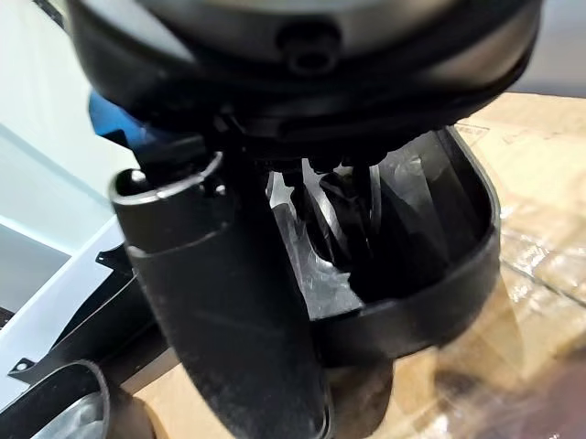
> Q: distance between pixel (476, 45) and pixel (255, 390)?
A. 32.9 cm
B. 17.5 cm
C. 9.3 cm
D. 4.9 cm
C
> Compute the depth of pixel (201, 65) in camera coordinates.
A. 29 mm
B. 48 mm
B
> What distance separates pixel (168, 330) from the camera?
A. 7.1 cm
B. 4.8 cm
A
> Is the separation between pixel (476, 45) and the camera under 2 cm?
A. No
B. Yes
A
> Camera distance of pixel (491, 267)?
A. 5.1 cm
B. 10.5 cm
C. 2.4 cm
B
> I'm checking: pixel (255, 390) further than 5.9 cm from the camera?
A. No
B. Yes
B
